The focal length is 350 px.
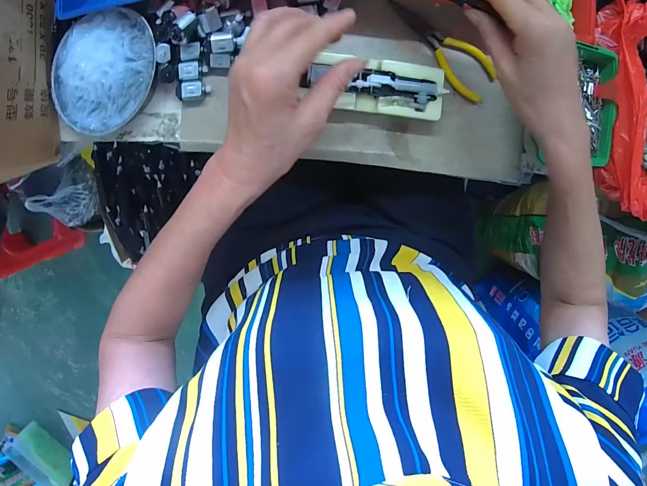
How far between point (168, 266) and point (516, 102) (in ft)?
0.934

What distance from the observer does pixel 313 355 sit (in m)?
0.197

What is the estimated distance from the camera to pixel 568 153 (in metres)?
0.201

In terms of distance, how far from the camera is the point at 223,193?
0.780 feet

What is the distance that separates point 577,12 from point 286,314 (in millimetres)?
395

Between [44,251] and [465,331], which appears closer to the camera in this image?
[465,331]

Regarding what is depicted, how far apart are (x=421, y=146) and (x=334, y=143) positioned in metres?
0.083

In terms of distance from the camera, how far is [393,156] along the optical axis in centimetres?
32.3

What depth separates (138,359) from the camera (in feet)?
0.856

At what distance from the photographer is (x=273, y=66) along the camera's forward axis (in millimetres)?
184

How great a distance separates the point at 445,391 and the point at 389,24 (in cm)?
30.7

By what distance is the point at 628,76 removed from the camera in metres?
0.230

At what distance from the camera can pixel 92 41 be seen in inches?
10.00

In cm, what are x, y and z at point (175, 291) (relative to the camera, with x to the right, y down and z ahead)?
(-12.1, 4.2, 27.2)

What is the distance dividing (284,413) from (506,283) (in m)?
1.061

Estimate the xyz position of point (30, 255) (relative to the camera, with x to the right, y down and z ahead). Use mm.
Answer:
(-861, 63, 779)

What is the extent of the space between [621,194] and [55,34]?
2.212ft

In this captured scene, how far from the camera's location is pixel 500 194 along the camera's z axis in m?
1.124

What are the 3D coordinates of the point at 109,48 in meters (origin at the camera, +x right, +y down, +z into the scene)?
(-0.212, -0.188, 0.263)
